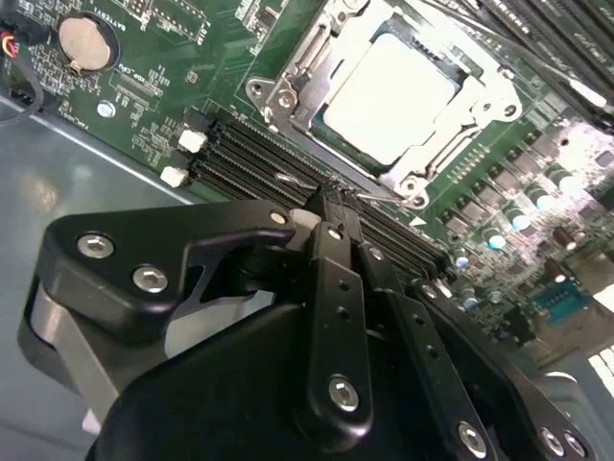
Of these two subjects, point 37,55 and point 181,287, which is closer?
point 181,287

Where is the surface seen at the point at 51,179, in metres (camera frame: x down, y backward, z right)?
(-0.023, -0.175, -0.118)

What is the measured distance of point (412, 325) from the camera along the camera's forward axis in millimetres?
90

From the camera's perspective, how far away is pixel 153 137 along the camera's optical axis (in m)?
0.178

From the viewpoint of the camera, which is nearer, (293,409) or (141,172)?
(293,409)

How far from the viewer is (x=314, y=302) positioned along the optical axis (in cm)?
8.2

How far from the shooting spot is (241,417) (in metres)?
0.058

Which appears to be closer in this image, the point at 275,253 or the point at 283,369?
the point at 283,369

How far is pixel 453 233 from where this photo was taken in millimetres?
200

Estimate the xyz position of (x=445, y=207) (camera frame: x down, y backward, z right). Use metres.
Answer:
(-0.010, -0.191, 0.071)

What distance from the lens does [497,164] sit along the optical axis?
17.7 cm

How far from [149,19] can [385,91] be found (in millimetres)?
98

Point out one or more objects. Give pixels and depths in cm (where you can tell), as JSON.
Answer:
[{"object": "coin battery", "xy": [82, 40], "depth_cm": 14.9}, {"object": "thin wire locking lever", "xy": [296, 181]}, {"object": "cpu cover", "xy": [309, 72], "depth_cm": 15.2}]

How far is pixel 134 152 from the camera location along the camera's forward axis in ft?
0.598

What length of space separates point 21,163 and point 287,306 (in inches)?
6.23

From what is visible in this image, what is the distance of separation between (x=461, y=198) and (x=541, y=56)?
68 mm

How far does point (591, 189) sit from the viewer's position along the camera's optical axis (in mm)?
182

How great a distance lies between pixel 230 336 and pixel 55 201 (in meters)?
0.156
